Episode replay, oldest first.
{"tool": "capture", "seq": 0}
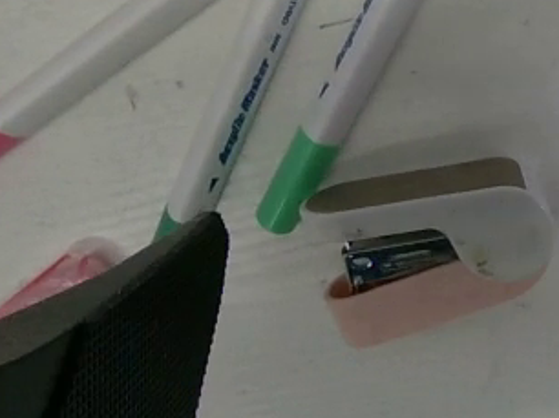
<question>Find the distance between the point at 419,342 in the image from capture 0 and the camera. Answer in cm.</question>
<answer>21.9cm</answer>
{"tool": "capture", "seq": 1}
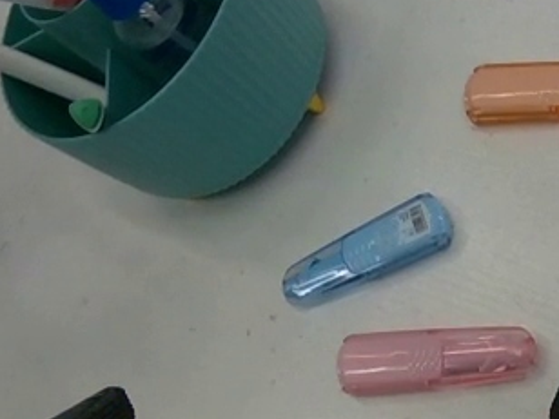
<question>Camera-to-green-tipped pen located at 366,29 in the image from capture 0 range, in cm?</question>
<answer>18.6cm</answer>
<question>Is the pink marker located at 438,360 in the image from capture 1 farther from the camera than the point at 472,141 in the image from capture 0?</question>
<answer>yes</answer>
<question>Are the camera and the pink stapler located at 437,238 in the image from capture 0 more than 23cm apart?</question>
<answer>no</answer>
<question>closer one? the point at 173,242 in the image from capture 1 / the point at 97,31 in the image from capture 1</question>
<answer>the point at 97,31 in the image from capture 1</answer>
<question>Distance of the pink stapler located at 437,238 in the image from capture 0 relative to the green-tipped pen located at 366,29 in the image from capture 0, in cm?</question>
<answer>5.8cm</answer>
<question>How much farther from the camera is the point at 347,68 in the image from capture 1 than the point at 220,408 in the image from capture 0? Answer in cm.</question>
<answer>14.0cm</answer>
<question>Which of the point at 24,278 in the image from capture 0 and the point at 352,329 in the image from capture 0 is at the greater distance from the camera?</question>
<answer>the point at 24,278 in the image from capture 0</answer>
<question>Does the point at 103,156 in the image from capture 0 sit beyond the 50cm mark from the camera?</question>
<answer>no</answer>
